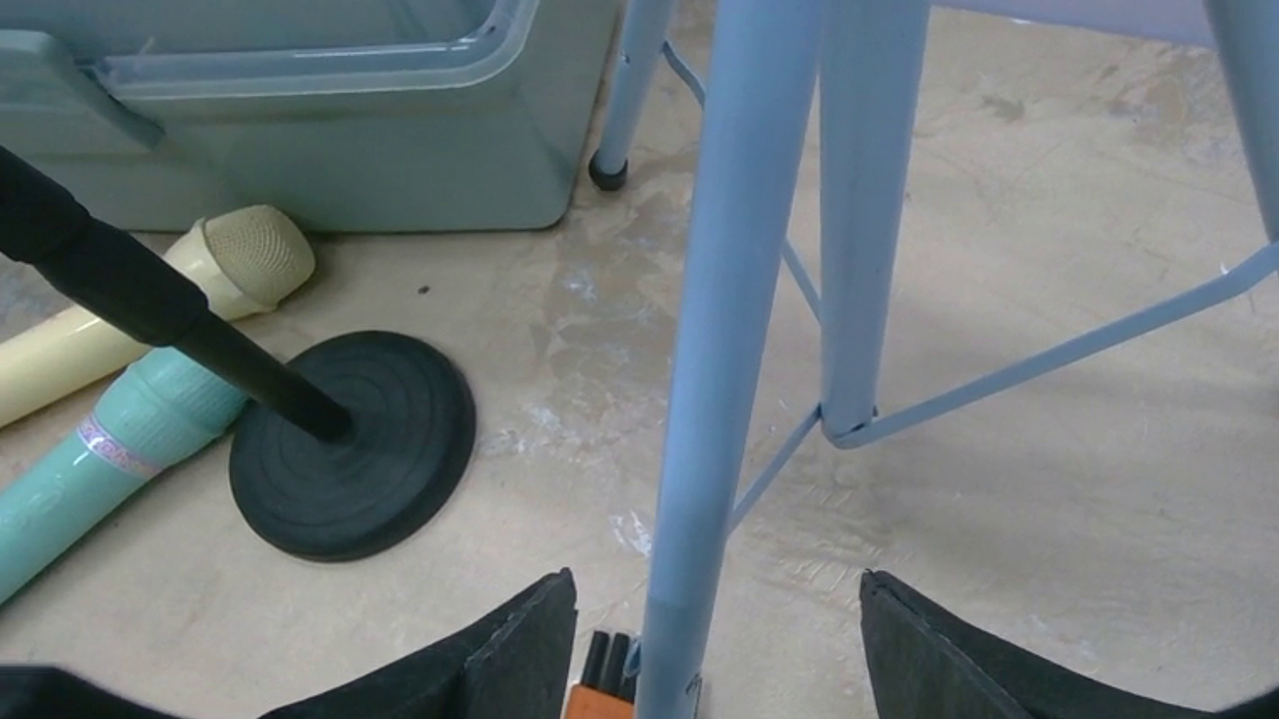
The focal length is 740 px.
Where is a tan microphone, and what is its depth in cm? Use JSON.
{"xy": [245, 254], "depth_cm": 34.0}
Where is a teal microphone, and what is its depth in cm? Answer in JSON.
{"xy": [166, 409], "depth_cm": 31.3}
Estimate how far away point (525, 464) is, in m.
0.323
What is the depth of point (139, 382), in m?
0.312
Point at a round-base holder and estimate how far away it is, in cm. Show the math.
Position in the image: (334, 498)
Edges: (262, 537), (444, 356)
Size in pixels = sqrt((444 - 262)**2 + (537 - 356)**2) = 257 px
True size ~ 10.7 cm
Distance = focal length * true size / size in pixels = 740 * 10.7 / 257 = 30.8 cm
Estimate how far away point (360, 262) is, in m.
0.383
